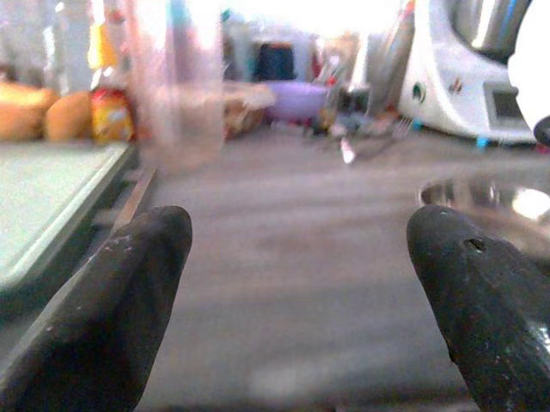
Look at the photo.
(1) Can you measure the bare tabletop @ (284, 282) to the point at (309, 295) in cm?
Solution: 2.0 centimeters
